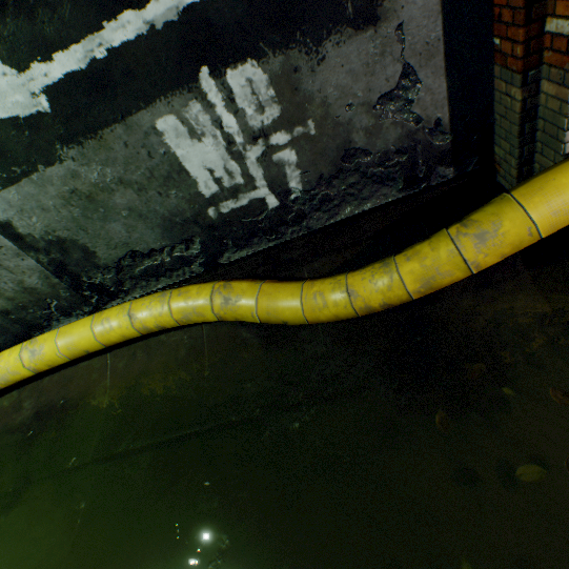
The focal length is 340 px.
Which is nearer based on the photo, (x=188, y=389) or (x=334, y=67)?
(x=334, y=67)

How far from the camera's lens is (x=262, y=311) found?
317 centimetres

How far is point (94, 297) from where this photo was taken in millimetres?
3978

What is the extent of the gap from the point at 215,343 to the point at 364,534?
6.99 feet

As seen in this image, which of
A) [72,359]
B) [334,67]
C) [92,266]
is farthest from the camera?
[72,359]

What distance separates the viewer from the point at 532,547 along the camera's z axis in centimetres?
185

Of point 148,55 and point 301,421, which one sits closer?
point 148,55

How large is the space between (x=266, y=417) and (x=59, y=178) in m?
2.74

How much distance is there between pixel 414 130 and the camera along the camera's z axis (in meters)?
2.78

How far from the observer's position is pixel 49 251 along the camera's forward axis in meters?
3.51

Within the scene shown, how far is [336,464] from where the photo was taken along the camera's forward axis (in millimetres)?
2575

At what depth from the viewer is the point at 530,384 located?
7.71 ft

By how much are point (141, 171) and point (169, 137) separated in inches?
16.8

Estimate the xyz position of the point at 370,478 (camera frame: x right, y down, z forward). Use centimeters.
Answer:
(62, 137, 242)

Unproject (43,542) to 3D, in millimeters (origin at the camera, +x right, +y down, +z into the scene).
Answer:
(-2131, 2282, 3220)

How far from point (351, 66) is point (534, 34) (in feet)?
3.84

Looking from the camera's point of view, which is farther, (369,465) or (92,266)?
(92,266)

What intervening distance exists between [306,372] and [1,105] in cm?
313

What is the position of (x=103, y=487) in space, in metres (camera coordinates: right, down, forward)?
(-1.68, 1.89, 3.33)

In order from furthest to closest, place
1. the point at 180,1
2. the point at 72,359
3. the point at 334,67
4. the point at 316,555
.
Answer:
the point at 72,359 → the point at 334,67 → the point at 316,555 → the point at 180,1

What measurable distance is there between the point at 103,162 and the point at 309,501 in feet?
10.2

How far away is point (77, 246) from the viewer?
3477mm

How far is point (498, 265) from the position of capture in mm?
2858
